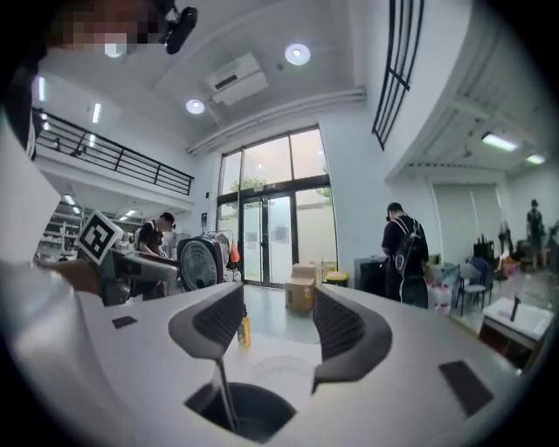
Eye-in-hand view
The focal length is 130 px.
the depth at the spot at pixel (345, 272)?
Measured from the camera, the spot at pixel (345, 272) is 2303 mm away.
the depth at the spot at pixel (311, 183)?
Measured from the camera, the spot at pixel (311, 183) is 3122 mm away.
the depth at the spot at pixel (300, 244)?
Measured from the camera, the spot at pixel (300, 244) is 3035 mm away.
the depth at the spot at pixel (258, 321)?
Measured from the camera, the spot at pixel (258, 321) is 1742 mm away.
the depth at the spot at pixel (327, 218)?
Measured from the camera, the spot at pixel (327, 218) is 2911 mm away.
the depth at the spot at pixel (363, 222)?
Measured from the camera, the spot at pixel (363, 222) is 2360 mm away.
